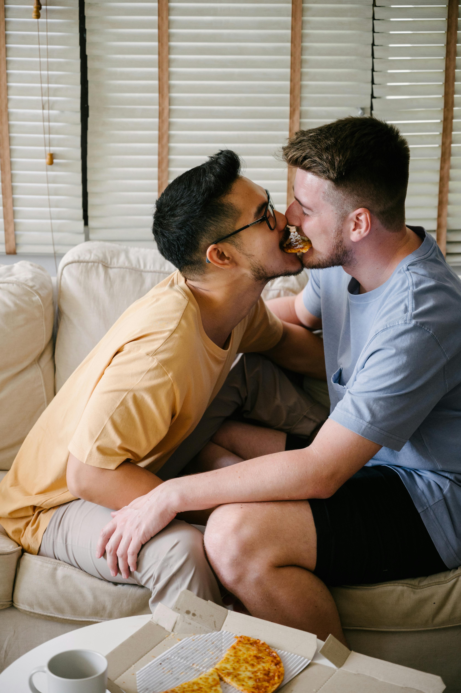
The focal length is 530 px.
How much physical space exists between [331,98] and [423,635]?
277 cm

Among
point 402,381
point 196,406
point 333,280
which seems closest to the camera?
point 402,381

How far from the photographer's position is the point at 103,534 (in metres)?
1.21

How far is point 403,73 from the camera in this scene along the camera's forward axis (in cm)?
307

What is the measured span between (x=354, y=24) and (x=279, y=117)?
661 millimetres

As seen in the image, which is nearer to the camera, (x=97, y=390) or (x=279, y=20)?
(x=97, y=390)

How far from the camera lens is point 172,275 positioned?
4.99 ft

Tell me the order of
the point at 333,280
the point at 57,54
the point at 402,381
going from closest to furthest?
the point at 402,381
the point at 333,280
the point at 57,54

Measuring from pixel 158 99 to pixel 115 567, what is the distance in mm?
2618

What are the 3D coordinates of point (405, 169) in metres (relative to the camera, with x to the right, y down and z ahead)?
(0.46, -0.46, 1.39)

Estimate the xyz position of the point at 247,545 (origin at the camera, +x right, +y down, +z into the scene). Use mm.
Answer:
(36, 431, 1152)

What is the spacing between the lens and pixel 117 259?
192 cm

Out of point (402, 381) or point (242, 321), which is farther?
point (242, 321)

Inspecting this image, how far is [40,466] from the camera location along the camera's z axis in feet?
4.61

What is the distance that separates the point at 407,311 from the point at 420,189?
2282 mm

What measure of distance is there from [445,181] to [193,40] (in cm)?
168

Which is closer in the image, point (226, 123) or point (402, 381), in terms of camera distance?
point (402, 381)

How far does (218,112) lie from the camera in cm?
305

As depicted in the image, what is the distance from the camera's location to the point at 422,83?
3.09 metres

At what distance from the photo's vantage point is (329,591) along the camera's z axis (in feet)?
4.02

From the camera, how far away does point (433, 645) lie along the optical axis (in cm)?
128

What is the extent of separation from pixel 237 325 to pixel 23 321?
74 centimetres

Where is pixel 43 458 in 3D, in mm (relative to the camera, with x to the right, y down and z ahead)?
(-493, 296, 1402)
